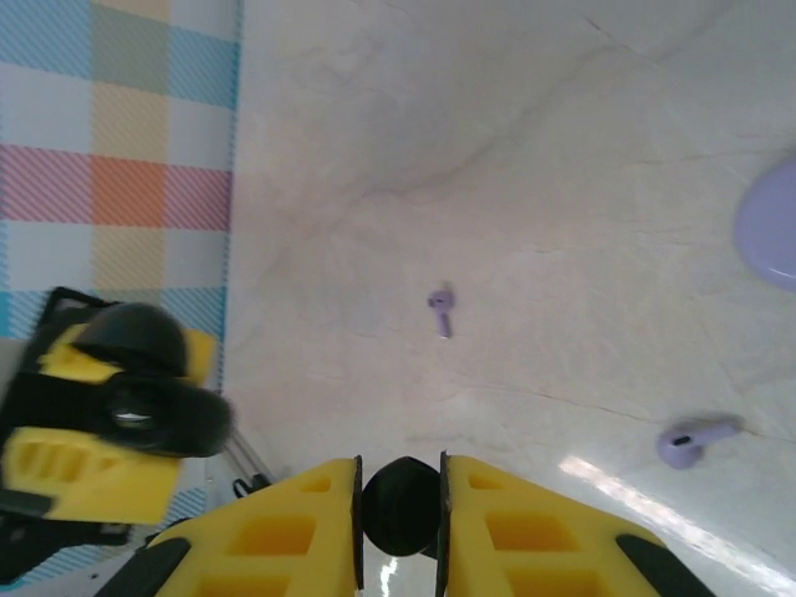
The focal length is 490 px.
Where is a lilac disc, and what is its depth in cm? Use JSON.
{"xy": [766, 212], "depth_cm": 17.3}
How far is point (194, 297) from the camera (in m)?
0.729
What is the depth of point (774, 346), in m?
0.187
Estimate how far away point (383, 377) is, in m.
0.395
